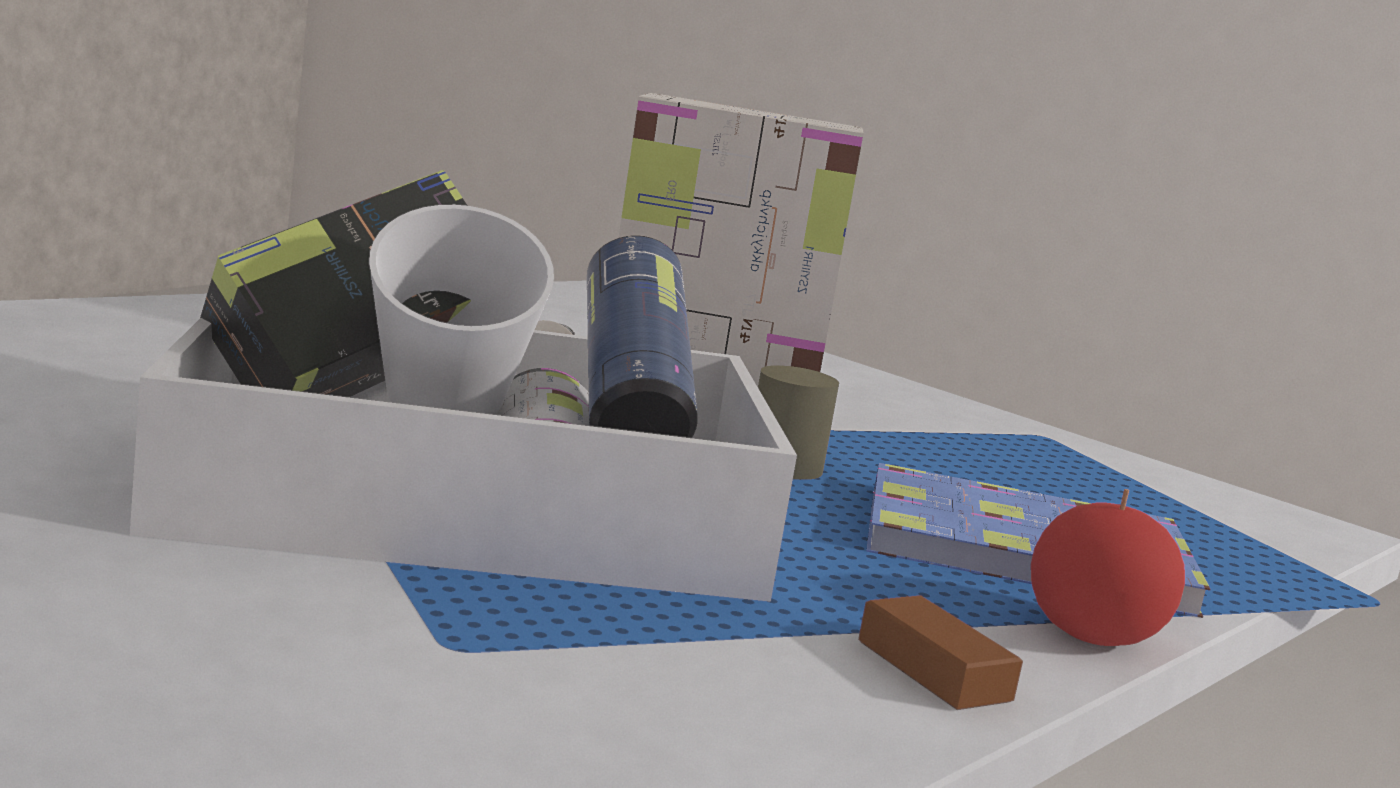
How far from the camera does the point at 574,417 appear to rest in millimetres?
741

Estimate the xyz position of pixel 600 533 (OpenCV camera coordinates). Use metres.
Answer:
(-0.047, 0.066, 0.700)

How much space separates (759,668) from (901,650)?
0.067 meters

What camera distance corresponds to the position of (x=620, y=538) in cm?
70.2

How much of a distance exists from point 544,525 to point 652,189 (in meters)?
0.331

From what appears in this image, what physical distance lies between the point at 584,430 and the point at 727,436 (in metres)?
0.184

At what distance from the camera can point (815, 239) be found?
958mm

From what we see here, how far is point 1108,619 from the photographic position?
701mm

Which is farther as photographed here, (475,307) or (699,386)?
(699,386)

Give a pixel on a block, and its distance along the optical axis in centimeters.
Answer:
(940,652), 63.9 centimeters

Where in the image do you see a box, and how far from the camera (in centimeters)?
[745,221], 96.0 centimeters

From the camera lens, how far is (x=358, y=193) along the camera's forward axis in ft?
16.279

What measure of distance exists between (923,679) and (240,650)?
287 millimetres

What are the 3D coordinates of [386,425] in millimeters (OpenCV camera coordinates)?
(-143, 14, 675)

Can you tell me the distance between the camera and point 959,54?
3.987m

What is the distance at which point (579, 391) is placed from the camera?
80.0cm

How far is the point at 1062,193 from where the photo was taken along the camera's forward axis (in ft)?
12.859

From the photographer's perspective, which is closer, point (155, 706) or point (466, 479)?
point (155, 706)

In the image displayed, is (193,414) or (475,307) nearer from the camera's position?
(193,414)
